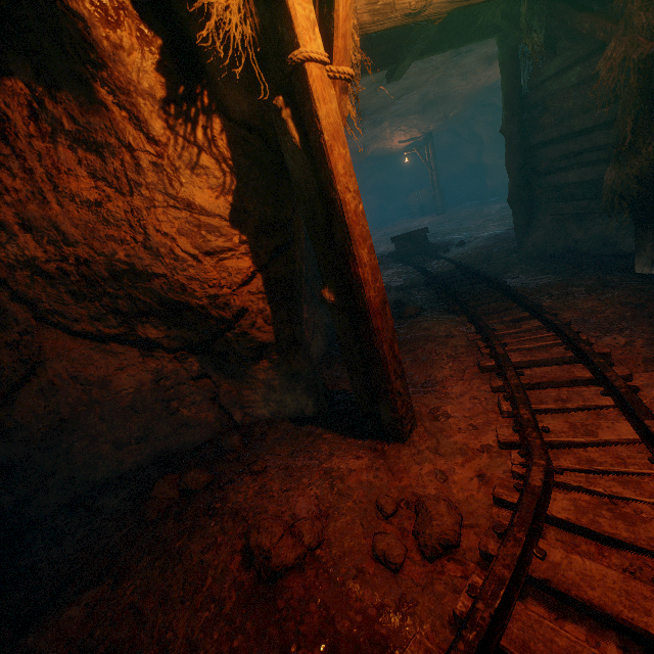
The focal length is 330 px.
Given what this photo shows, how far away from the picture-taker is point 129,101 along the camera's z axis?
7.91ft

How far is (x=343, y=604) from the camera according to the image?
6.10ft

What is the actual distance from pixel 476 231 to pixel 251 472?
38.2 ft

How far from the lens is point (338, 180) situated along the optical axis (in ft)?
7.34

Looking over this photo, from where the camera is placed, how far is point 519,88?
6.19 metres

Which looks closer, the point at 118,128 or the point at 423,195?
the point at 118,128

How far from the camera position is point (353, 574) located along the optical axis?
2.01 m

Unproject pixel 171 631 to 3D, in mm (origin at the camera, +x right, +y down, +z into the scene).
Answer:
(-933, 1820, 1958)

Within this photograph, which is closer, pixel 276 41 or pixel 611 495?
pixel 611 495

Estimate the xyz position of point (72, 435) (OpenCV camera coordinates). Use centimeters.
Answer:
(-260, 111, 334)

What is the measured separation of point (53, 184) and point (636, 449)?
475 cm

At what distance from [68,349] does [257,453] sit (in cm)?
215

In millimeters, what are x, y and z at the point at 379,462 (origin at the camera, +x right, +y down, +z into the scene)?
(455, 1172, 2830)

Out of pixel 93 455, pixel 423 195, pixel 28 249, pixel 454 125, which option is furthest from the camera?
pixel 423 195

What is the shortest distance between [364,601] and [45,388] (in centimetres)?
346

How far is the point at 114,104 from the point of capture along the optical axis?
2.42 metres

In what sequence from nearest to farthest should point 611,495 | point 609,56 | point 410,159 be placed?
point 611,495 < point 609,56 < point 410,159

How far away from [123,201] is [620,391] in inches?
168

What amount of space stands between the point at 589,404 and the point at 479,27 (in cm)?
658

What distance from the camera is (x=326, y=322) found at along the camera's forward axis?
5855mm

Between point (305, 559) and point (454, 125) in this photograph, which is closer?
point (305, 559)

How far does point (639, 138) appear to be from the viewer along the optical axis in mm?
4227

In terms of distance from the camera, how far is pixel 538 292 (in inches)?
193
